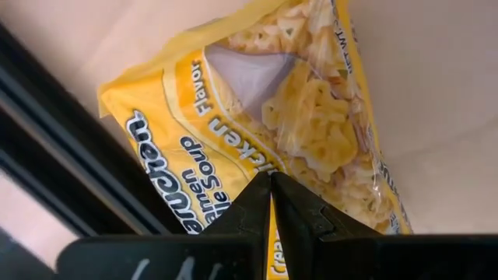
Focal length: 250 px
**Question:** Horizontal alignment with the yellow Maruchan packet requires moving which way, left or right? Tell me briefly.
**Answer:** Should be left.

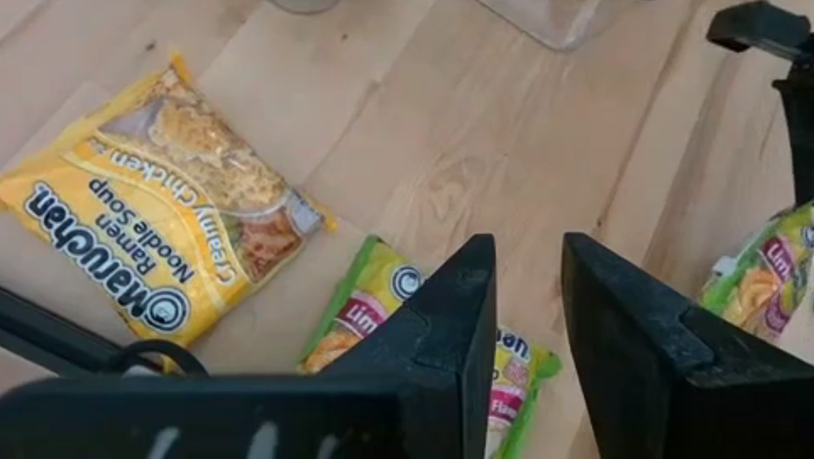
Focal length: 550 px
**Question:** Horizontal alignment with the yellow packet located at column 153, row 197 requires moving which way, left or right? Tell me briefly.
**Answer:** Should be left.

